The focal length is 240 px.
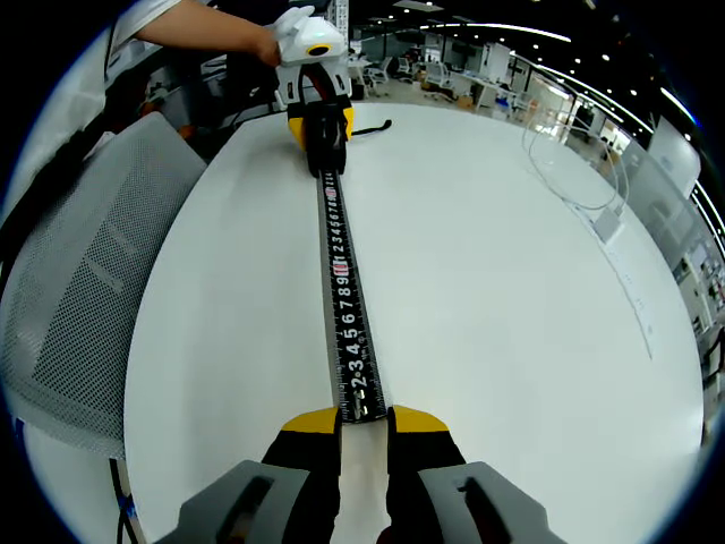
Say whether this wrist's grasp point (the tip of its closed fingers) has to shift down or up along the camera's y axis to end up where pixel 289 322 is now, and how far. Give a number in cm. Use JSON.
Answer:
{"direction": "up", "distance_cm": 3.8}

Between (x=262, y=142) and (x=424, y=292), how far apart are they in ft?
1.262

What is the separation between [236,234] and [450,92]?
485.0 cm

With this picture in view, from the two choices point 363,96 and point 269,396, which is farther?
point 363,96

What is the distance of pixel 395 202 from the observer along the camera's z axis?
235 mm

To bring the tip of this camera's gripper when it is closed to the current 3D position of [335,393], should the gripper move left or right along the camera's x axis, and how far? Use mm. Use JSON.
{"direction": "left", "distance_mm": 22}

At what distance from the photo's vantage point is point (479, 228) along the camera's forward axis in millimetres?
221

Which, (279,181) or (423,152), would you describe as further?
(423,152)

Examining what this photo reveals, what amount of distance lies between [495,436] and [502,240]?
182 mm

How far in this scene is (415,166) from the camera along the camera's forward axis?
281 millimetres

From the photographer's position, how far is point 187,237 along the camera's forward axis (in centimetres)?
20.7

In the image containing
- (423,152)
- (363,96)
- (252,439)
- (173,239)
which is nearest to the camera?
(252,439)

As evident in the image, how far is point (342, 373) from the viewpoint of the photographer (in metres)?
0.128

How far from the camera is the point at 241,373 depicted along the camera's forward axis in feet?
0.451

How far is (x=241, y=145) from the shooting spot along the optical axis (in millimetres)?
344

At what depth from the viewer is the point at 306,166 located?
0.913 feet

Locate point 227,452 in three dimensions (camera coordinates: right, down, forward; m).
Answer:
(-0.088, 0.104, 0.107)

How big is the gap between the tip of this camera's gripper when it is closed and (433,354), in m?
0.052

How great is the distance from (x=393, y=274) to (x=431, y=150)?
0.826ft

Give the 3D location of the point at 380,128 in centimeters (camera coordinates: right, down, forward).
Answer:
(2.5, -27.0, 34.2)

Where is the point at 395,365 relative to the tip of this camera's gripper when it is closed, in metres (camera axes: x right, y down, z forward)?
(0.015, -0.013, 0.021)

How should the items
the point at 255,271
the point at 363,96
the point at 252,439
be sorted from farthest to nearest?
the point at 363,96
the point at 255,271
the point at 252,439

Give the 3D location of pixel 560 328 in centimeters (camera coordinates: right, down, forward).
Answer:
(17.4, 3.6, 16.1)

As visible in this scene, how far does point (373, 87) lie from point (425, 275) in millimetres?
4675

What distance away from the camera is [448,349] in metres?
0.153

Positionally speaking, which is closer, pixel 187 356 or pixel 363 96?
pixel 187 356

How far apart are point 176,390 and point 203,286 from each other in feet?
0.299
